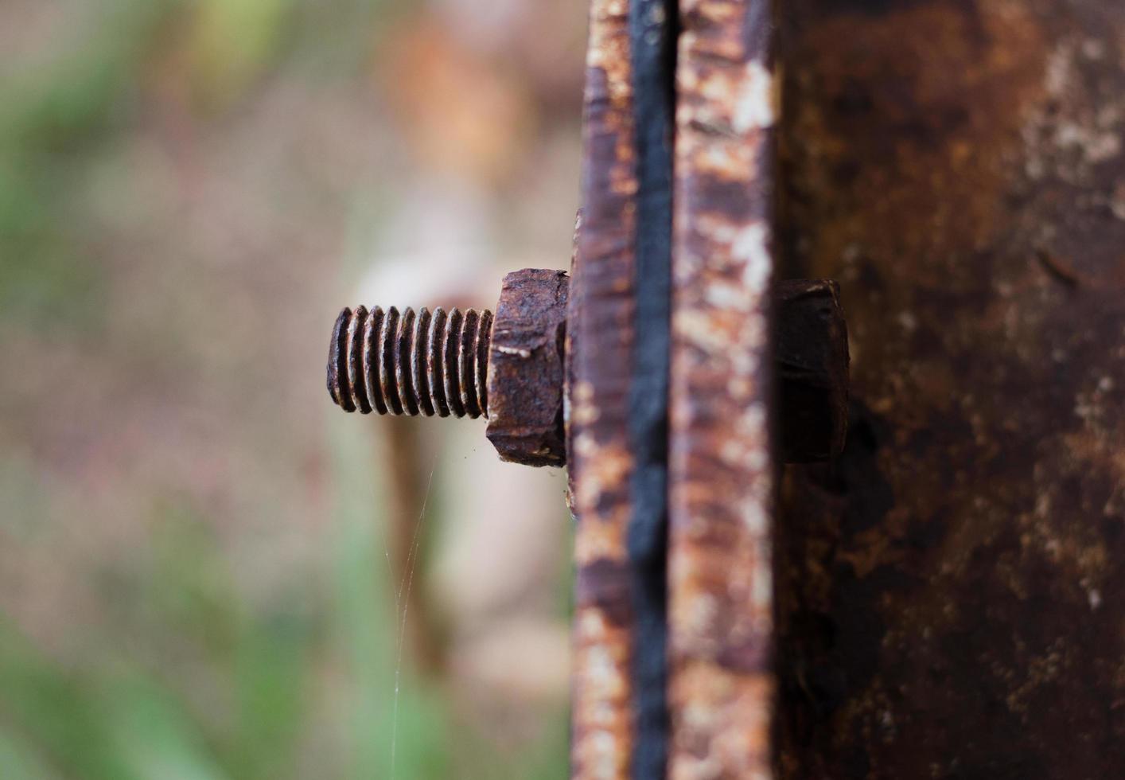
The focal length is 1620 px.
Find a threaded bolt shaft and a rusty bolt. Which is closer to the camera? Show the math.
Threaded bolt shaft: at (410, 361), depth ≈ 19.1 cm
Rusty bolt: at (535, 368), depth ≈ 16.4 cm
Compare the depths: 16.4 < 19.1
Closer to the camera: rusty bolt
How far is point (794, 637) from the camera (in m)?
0.182
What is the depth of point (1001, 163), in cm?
20.1
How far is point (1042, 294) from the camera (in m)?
0.196
